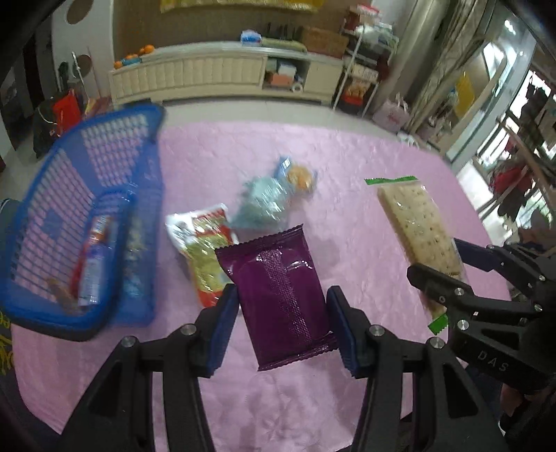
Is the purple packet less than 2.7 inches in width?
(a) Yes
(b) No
a
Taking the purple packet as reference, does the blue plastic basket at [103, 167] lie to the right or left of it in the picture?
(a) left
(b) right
a
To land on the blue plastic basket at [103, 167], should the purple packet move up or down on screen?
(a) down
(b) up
b
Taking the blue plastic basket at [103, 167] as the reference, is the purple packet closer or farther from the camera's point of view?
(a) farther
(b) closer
b
